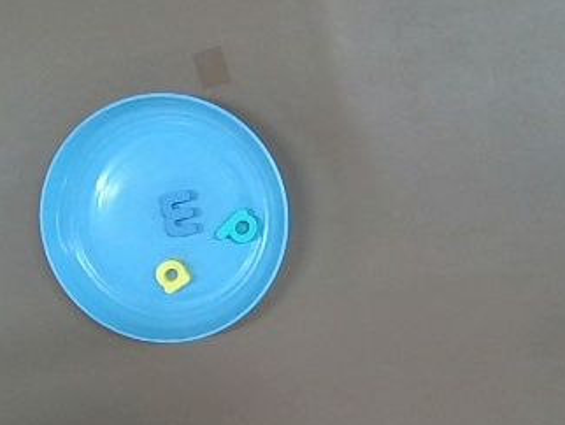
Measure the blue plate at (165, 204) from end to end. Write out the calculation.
Real size ≈ 19.8 cm
Edges: (164, 93), (164, 341)
Size in the image = 341 − 93 = 248 px
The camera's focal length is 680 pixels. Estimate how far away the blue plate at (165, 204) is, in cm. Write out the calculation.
Depth = focal length × real size ÷ size in the image = 680 × 19.8 ÷ 248 = 54.3 cm
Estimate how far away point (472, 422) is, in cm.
58.1
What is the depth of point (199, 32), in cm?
54.6
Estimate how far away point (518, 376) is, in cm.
57.5
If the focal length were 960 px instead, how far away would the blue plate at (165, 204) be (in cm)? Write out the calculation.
Depth = focal length × real size ÷ size in the image = 960 × 19.8 ÷ 248 = 76.6 cm
